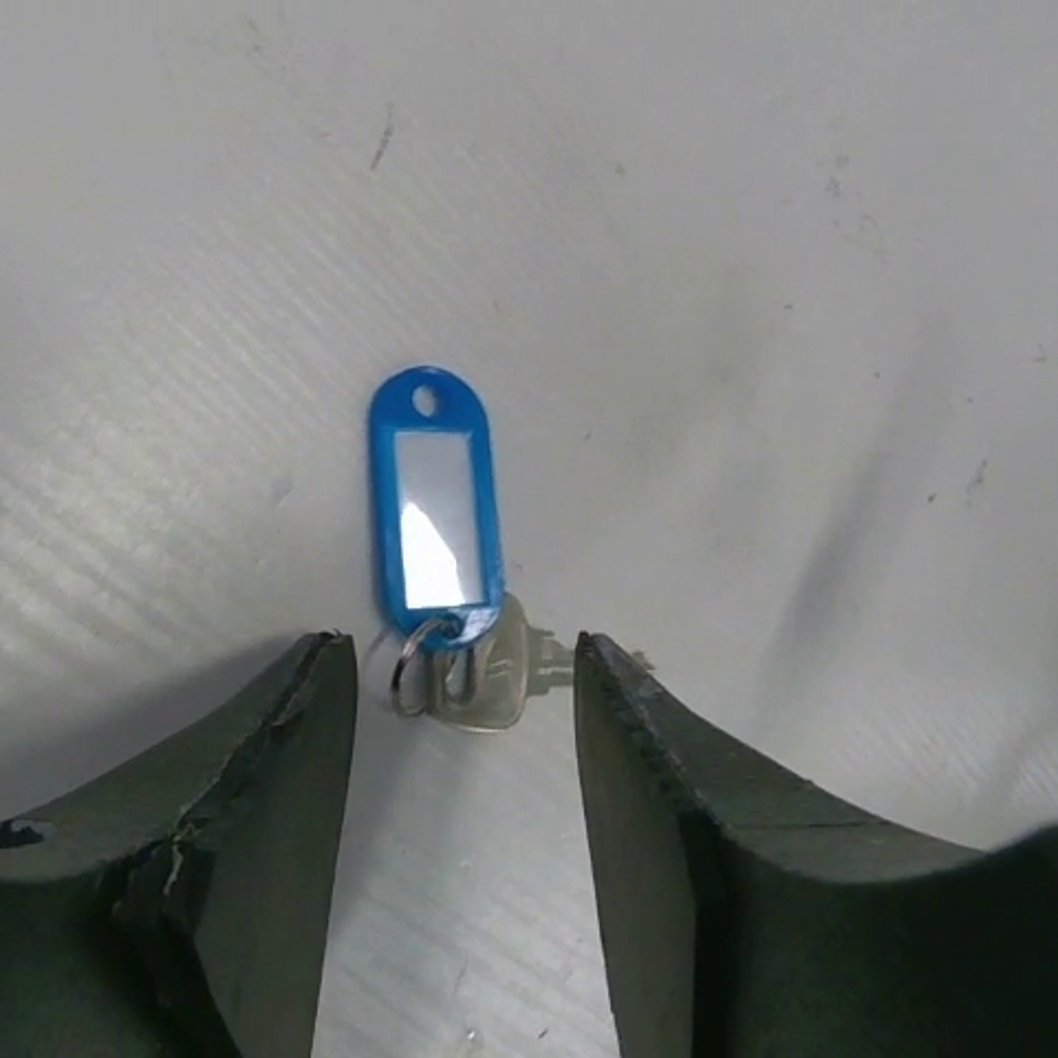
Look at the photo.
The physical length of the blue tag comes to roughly 4.9 cm.
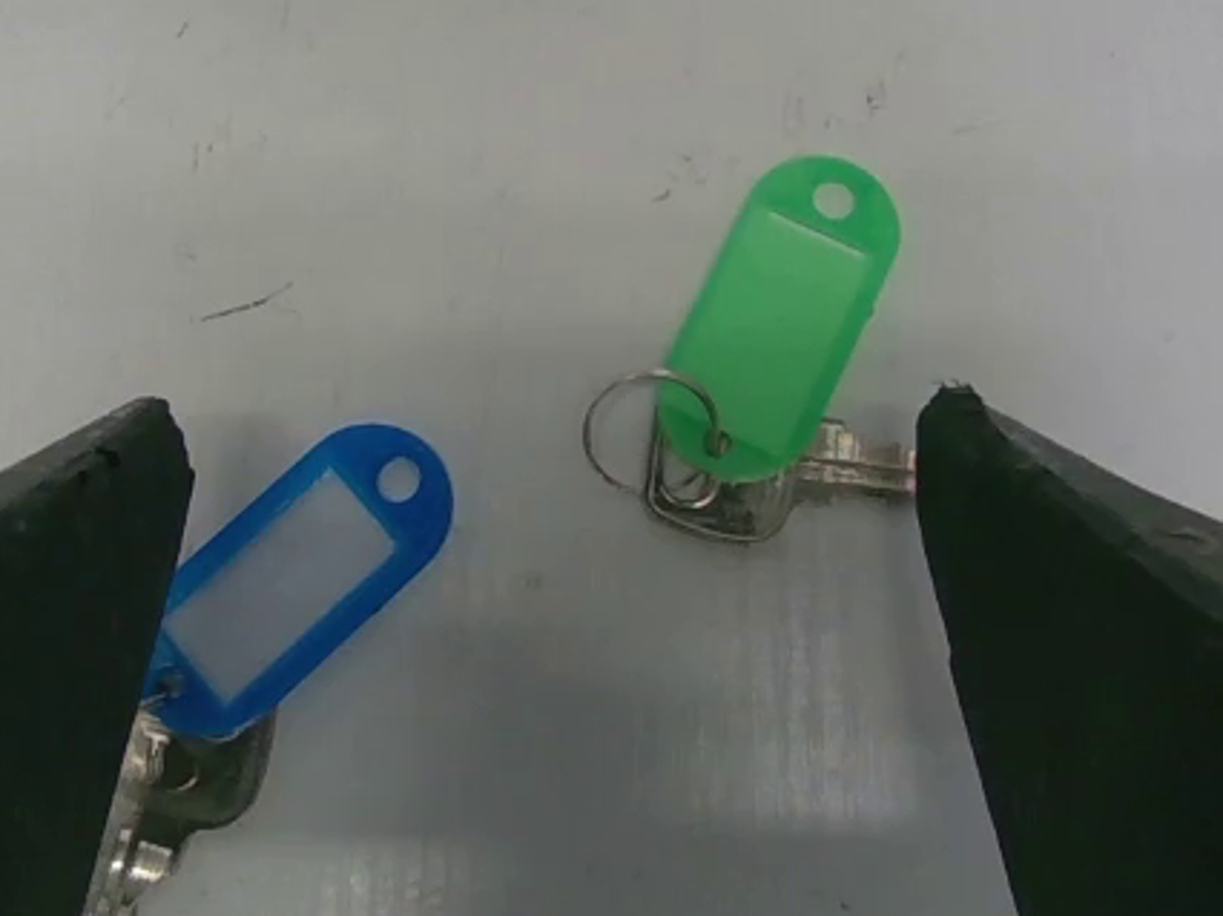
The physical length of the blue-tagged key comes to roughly 4.5 cm.
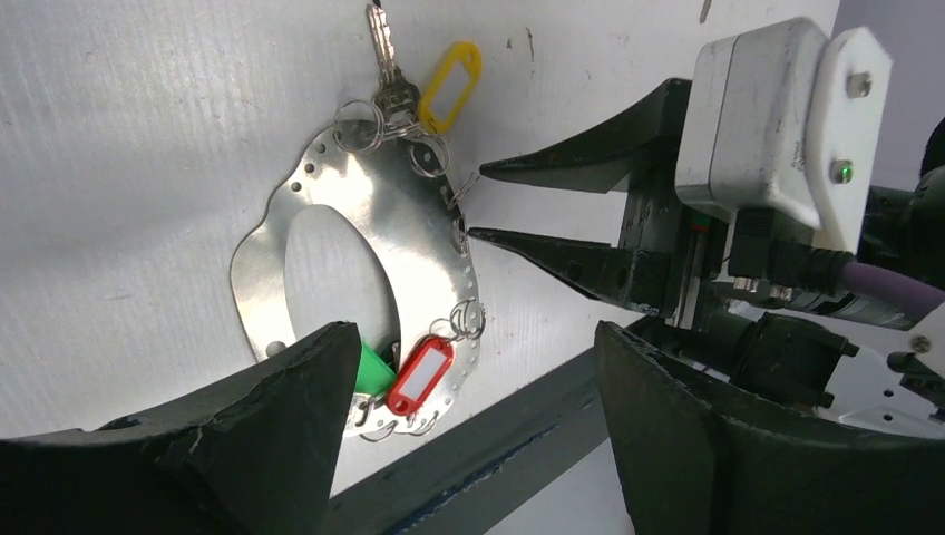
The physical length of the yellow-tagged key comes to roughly 5.0 cm.
